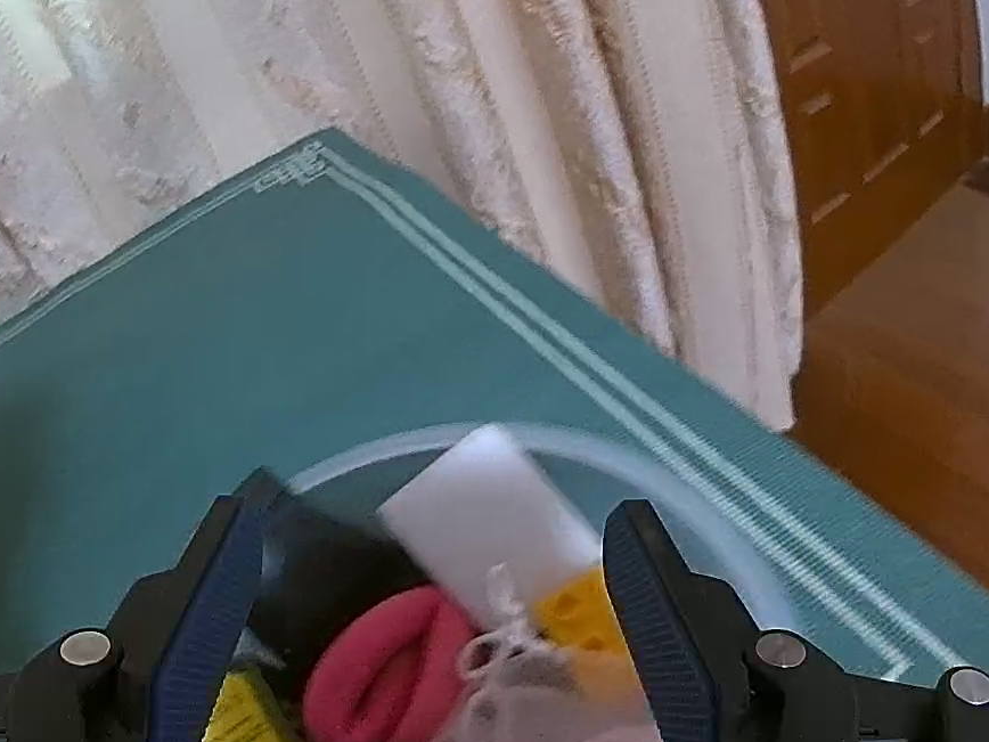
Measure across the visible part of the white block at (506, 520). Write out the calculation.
True size ≈ 4.6 cm
Edges: (436, 582), (551, 482)
Size in the image = √((551 − 436)² + (582 − 482)²) = 152 px
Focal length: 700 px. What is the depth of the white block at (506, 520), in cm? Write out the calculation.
Distance from the camera = focal length × true size / size in the image = 700 × 4.6 / 152 = 21.2 cm
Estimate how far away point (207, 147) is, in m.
0.655
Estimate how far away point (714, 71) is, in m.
0.657
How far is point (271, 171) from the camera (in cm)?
65.7
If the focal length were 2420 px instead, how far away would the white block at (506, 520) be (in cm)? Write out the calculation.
Distance from the camera = focal length × true size / size in the image = 2420 × 4.6 / 152 = 73.2 cm
